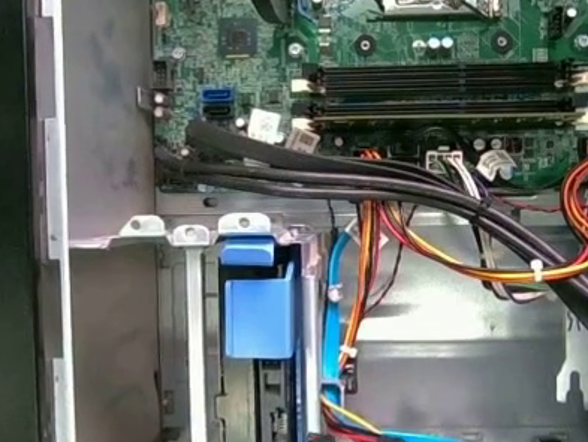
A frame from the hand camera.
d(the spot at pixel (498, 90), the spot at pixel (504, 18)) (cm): 4.1
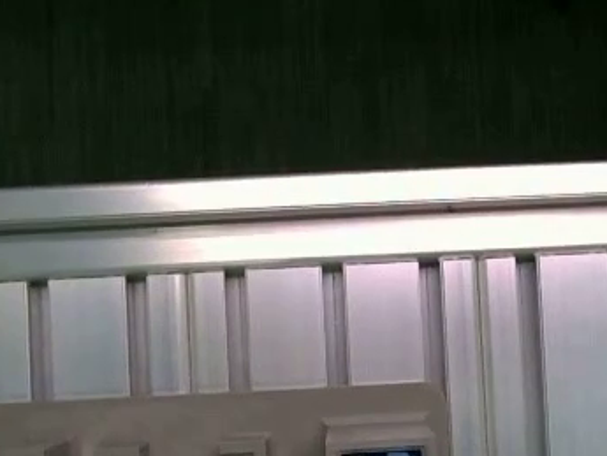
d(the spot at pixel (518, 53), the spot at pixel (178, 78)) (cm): 54.9
